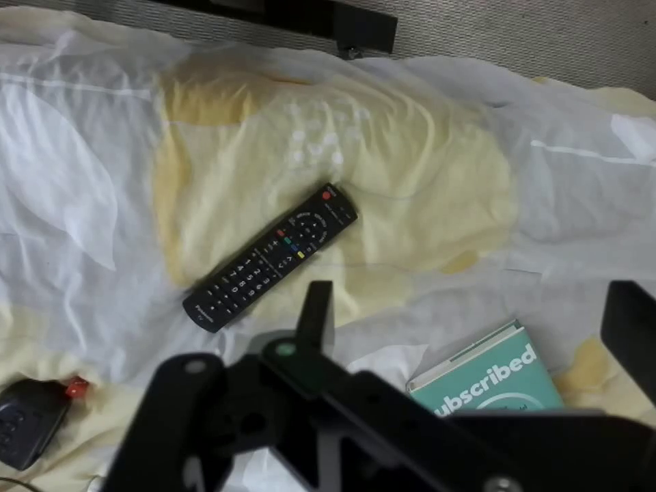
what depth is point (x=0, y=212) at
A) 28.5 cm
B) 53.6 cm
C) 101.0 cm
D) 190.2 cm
B
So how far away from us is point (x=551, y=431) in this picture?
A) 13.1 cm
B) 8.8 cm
B
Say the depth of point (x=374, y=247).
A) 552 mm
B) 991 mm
A
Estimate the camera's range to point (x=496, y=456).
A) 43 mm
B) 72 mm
B
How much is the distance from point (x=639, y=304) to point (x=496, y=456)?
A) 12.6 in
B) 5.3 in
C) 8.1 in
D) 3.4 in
D
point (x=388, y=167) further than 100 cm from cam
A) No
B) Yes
A
